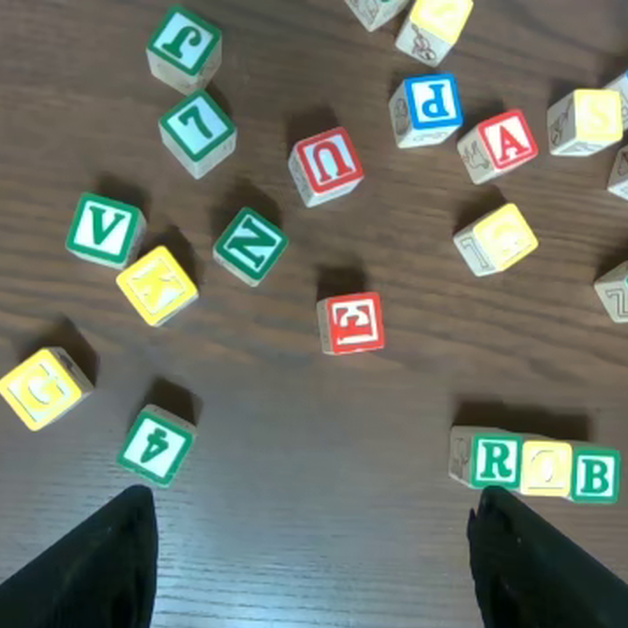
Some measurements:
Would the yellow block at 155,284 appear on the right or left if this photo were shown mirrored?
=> Right.
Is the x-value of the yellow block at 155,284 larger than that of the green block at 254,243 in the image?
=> No.
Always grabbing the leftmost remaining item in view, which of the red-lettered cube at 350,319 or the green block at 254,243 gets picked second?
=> The red-lettered cube.
